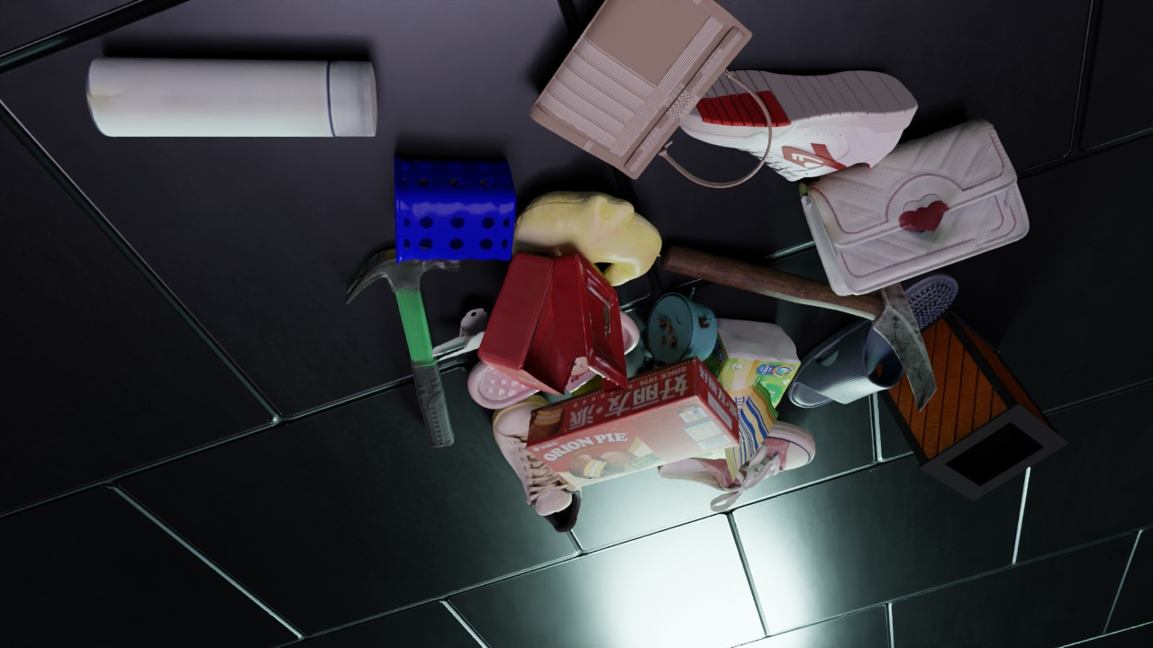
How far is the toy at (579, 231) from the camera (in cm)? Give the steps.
Opposite edges: (522, 211), (657, 258)
Real size across the view: about 15.2 cm
Size in the image = sqrt((657 - 522)^2 + (258 - 211)^2) = 143 px
Focal length: about 830 px
Depth = focal length * real size / size in the image = 830 * 15.2 / 143 = 88.2 cm
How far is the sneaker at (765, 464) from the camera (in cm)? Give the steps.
Opposite edges: (666, 478), (798, 426)
Real size across the view: about 20.4 cm
Size in the image = sqrt((798 - 666)^2 + (478 - 426)^2) = 142 px
Depth = focal length * real size / size in the image = 830 * 20.4 / 142 = 119.2 cm
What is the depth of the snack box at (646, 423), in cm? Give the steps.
Opposite edges: (527, 450), (729, 395)
Real size across the view: about 25.2 cm
Size in the image = sqrt((729 - 527)^2 + (450 - 395)^2) = 209 px
Depth = focal length * real size / size in the image = 830 * 25.2 / 209 = 100.1 cm
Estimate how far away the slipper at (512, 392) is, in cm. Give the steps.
Opposite edges: (469, 395), (640, 335)
Real size across the view: about 21.9 cm
Size in the image = sqrt((640 - 469)^2 + (395 - 335)^2) = 181 px
Depth = focal length * real size / size in the image = 830 * 21.9 / 181 = 100.4 cm
